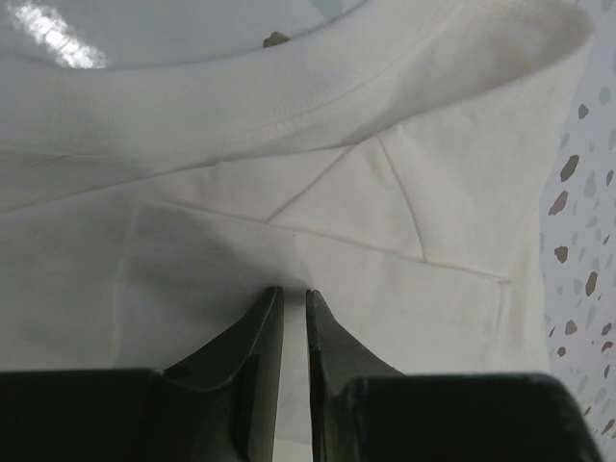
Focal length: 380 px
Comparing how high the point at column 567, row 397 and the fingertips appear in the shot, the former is lower.
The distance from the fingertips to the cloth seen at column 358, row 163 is 5.9 cm.
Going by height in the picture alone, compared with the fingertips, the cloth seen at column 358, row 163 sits higher.
